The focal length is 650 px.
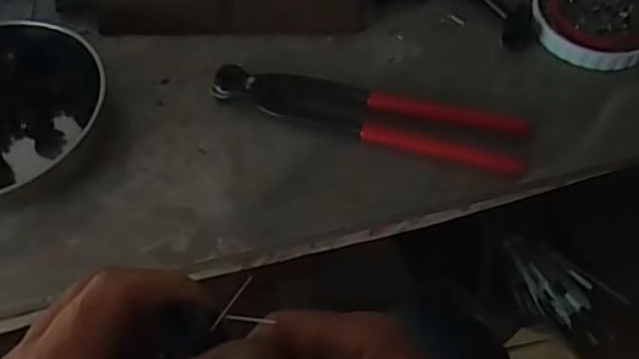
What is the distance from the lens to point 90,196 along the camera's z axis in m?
0.389

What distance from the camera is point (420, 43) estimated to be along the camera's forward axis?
45.4cm

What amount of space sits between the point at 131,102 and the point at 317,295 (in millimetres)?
791

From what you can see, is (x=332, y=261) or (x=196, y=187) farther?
(x=332, y=261)

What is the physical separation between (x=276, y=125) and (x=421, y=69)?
0.353ft

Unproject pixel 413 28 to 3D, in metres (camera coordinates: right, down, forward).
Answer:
(0.066, -0.107, 0.461)

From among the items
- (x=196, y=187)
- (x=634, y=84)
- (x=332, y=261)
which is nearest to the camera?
(x=196, y=187)

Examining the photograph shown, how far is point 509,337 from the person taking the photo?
1160 mm

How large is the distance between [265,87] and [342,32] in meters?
0.074

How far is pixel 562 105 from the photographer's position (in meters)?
0.432

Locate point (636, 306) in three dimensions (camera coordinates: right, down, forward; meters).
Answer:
(0.515, 0.206, 1.056)

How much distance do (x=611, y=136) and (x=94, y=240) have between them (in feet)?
1.077

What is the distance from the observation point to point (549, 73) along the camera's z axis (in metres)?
0.445

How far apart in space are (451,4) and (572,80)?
101 millimetres

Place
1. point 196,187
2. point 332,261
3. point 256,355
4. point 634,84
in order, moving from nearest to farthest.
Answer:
point 256,355
point 196,187
point 634,84
point 332,261

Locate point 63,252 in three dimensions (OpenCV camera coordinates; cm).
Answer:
(-14.7, 4.2, 37.4)

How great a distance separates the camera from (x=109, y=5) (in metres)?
0.460

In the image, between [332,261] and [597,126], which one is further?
[332,261]

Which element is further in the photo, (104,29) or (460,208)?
(104,29)

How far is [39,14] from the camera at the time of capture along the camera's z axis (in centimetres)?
48.0

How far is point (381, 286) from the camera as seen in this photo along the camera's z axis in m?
1.114

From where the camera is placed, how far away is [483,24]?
46.2 cm

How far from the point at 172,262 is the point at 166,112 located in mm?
109
